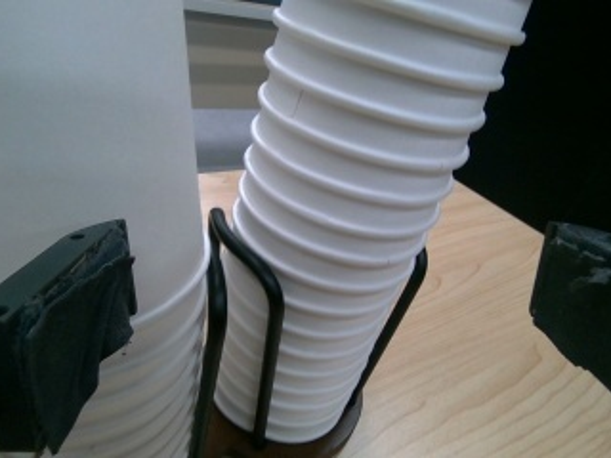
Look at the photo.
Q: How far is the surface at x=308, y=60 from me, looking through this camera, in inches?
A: ~5.3 in
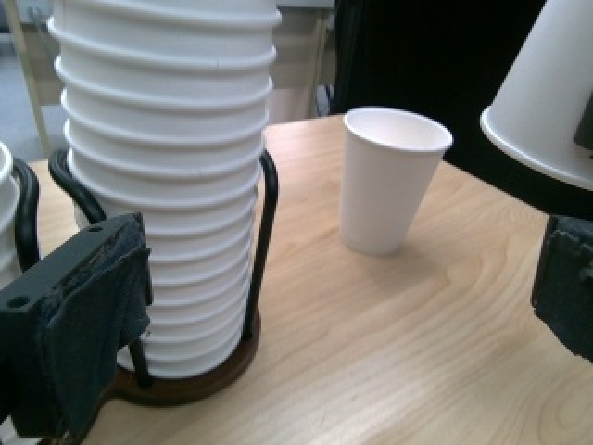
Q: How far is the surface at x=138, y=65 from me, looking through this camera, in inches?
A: ~5.3 in
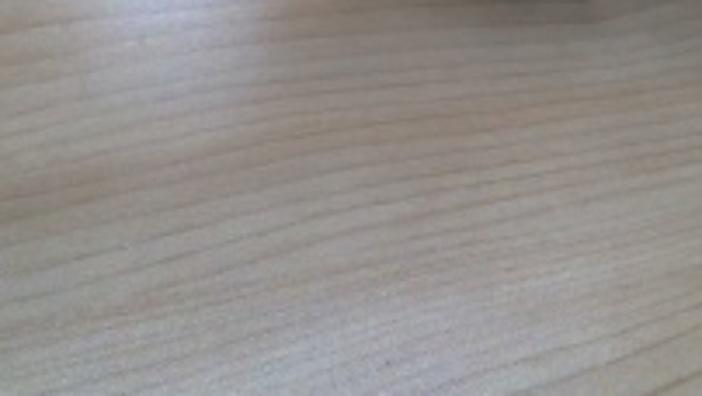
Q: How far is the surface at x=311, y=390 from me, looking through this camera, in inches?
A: ~5.1 in
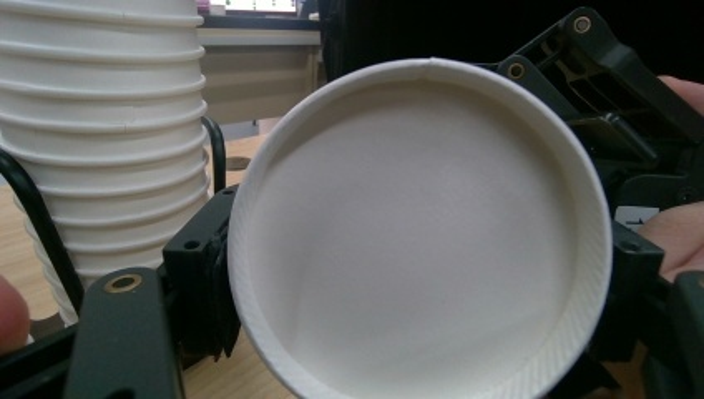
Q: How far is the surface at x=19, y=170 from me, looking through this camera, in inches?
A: ~5.6 in
